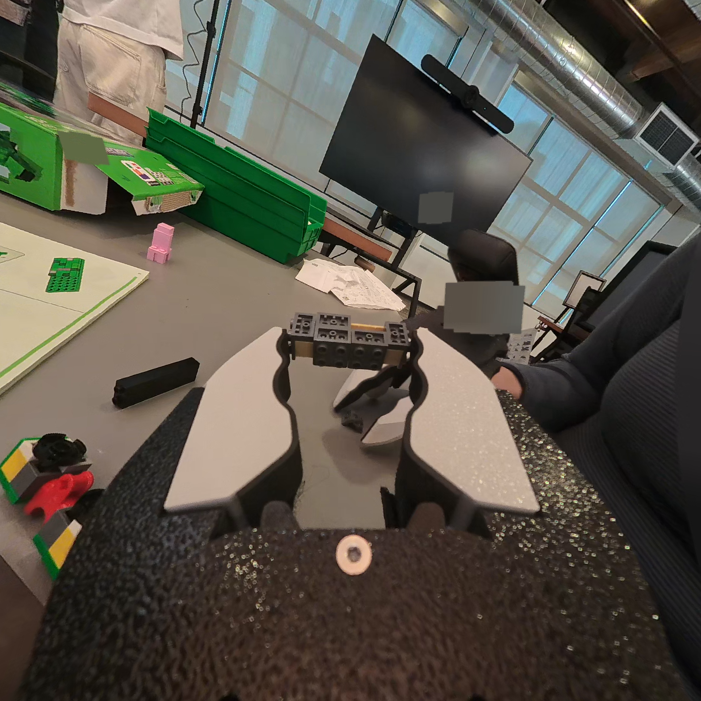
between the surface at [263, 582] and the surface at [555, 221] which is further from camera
The surface at [555, 221]

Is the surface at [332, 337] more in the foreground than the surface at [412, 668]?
No

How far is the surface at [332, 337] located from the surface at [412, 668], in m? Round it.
About 0.10 meters

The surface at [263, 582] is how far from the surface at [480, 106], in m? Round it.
About 3.11 meters

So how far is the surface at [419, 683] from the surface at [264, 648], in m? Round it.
About 0.02 meters

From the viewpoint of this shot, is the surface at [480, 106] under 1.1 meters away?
No

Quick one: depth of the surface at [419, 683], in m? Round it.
About 0.04 meters

